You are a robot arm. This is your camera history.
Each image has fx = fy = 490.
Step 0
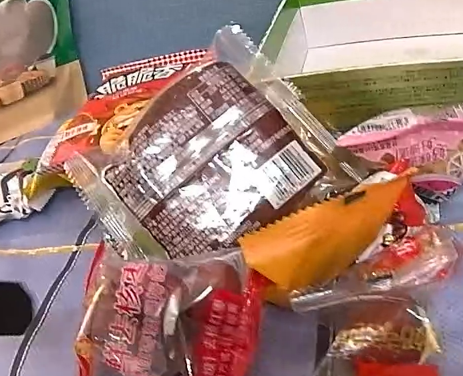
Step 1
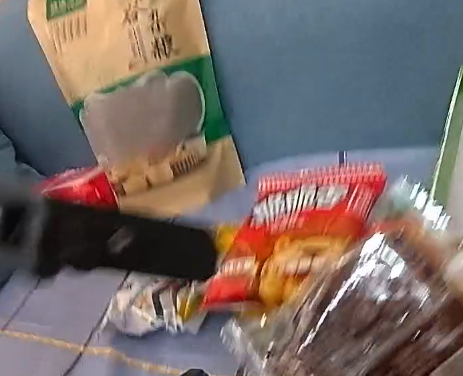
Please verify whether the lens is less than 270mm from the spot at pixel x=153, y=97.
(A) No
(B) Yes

A

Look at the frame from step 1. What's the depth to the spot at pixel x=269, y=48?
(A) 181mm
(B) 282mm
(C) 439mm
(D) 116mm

C

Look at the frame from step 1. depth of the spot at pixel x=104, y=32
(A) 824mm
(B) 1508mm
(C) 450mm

C

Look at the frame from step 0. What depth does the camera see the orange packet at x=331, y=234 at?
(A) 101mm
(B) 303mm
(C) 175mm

C

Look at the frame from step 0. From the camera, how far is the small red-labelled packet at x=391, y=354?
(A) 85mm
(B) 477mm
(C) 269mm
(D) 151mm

D

